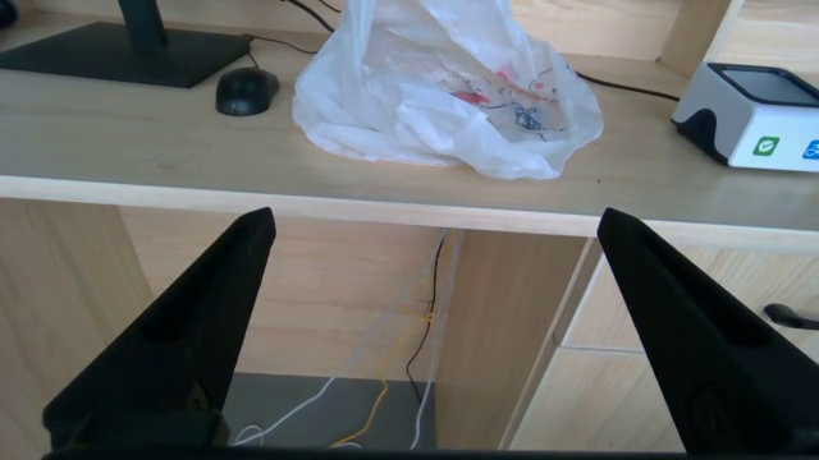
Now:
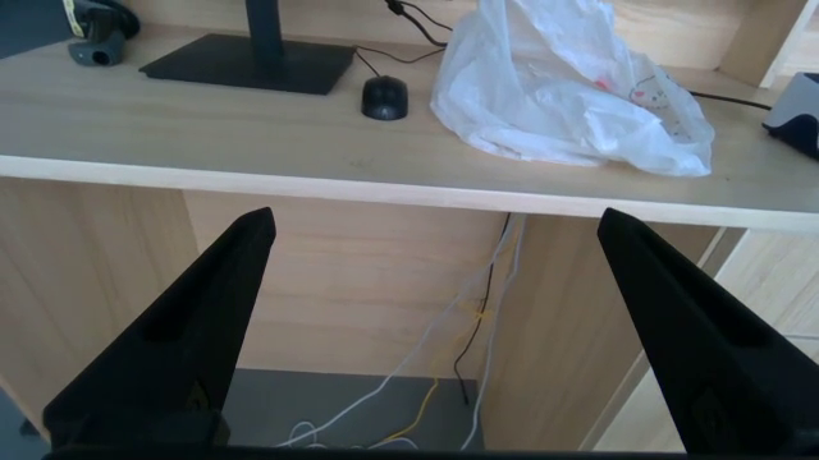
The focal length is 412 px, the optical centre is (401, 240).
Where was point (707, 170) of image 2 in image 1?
[555, 172]
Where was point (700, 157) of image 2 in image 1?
[547, 157]
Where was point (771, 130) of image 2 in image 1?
[678, 126]
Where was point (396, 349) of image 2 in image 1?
[345, 351]
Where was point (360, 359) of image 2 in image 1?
[309, 361]
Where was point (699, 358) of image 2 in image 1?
on the gripper
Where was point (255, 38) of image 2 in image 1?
[130, 27]
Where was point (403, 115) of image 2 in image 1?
[262, 110]
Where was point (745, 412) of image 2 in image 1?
on the gripper
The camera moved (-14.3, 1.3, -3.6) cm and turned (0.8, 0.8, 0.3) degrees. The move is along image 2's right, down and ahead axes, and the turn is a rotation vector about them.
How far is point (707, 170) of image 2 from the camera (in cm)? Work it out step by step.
Match in image 1: (555, 172)
Lens distortion: small
With the camera's turn undone = (555, 172) rotated by (-0.8, -0.8, -0.3) degrees = (548, 177)
Shift in x = 548 − 707 = -159 px
Pixels from centre = 548 − 401 = 147 px
Depth = (focal length × move right − pixels from centre × move ahead) / shift = (412 × (-14.3) − 147 × (-3.6)) / (-159) = (-5891.6 − (-529.2)) / (-159) = -5362.4 / (-159) = 33.7 cm
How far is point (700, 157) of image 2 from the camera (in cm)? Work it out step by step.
Match in image 1: (547, 157)
Lens distortion: too large to triangulate
Estimated depth ≈ 33.5 cm
